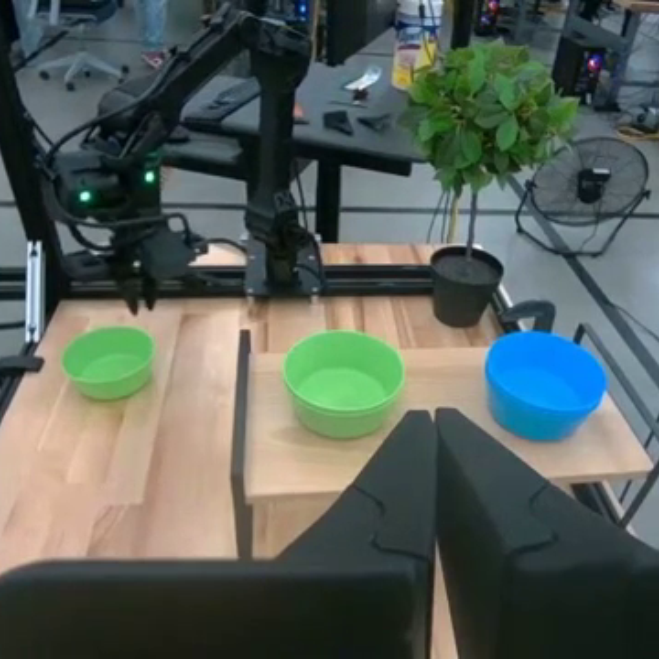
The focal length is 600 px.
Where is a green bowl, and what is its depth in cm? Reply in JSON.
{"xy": [343, 367], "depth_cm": 63.2}
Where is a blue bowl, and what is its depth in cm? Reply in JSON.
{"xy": [542, 372], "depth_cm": 63.1}
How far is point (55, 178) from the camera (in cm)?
63.3
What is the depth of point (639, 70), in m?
5.231
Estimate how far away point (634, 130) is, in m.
4.516
